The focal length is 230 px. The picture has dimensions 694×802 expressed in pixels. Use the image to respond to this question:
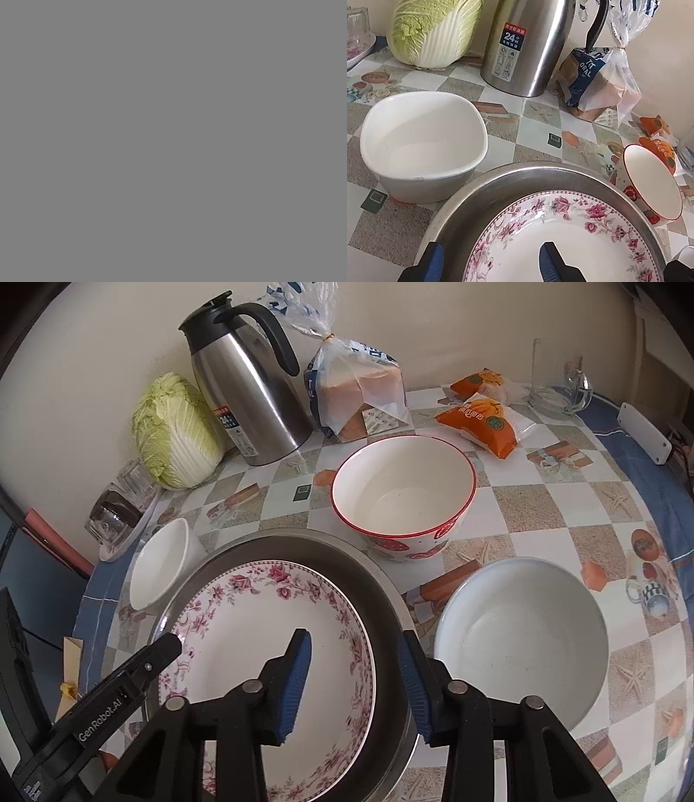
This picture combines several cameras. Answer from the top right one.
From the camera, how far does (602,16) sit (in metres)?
0.282

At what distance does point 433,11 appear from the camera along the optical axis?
10.48 inches

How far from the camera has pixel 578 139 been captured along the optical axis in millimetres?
338

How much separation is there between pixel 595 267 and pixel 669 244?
18.3cm

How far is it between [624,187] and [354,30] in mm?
547

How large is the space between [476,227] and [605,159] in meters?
0.255

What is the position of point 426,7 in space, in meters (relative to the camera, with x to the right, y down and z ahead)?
(-0.120, -0.197, 0.260)

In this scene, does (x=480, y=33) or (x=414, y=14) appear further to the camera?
(x=480, y=33)

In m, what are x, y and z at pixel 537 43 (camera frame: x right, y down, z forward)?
(0.030, -0.150, 0.321)

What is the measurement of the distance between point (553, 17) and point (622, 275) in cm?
33.8

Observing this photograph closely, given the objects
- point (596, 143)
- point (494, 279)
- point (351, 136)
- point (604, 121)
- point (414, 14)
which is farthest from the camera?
point (604, 121)

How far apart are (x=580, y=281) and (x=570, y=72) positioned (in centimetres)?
36.4

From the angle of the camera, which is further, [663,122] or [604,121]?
[663,122]

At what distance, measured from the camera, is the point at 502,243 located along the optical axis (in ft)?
0.482

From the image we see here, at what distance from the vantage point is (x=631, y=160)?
28.7 cm

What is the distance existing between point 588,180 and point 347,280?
231 mm

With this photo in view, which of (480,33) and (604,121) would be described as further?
(480,33)

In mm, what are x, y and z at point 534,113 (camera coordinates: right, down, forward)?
(22, -44, 351)

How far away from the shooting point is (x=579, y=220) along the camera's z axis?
187 millimetres

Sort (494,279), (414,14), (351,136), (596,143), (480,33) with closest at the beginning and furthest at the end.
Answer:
(494,279), (351,136), (414,14), (596,143), (480,33)

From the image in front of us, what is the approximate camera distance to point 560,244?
0.569 feet

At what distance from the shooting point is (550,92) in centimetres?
42.8

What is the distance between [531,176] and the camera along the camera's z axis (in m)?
0.184
